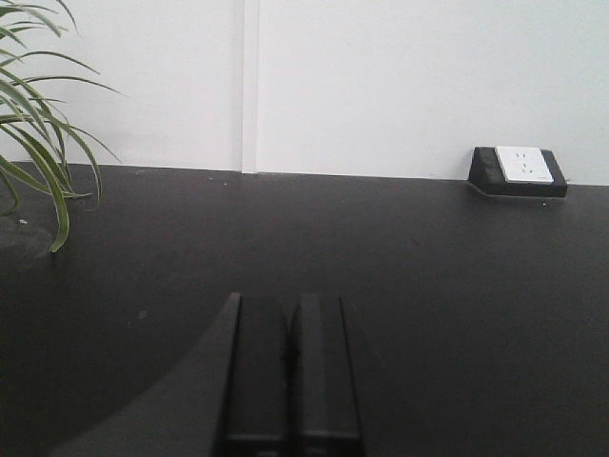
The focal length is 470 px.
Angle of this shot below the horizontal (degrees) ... 23
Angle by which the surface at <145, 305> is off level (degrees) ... 0
